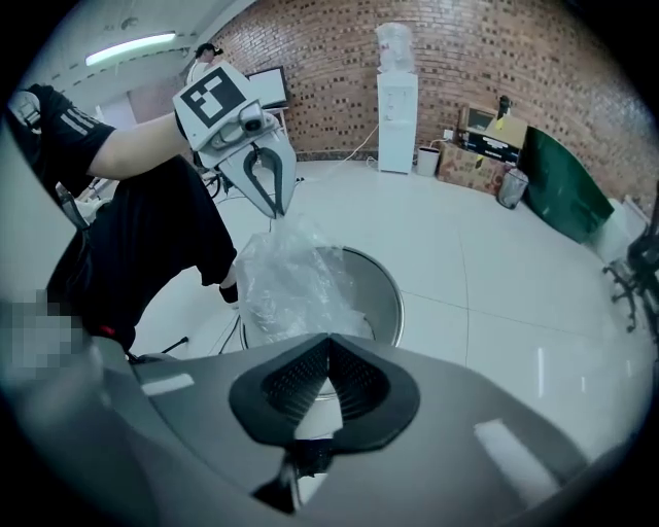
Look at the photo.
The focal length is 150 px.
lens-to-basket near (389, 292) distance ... 22.7 cm
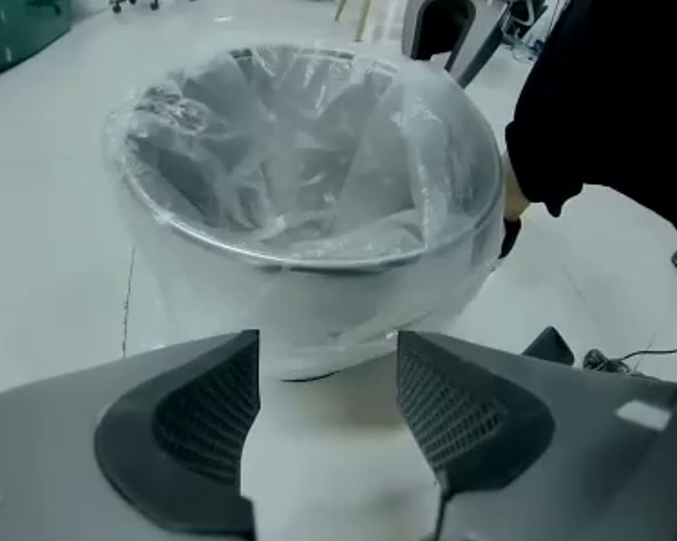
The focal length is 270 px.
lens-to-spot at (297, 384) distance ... 35.6 cm
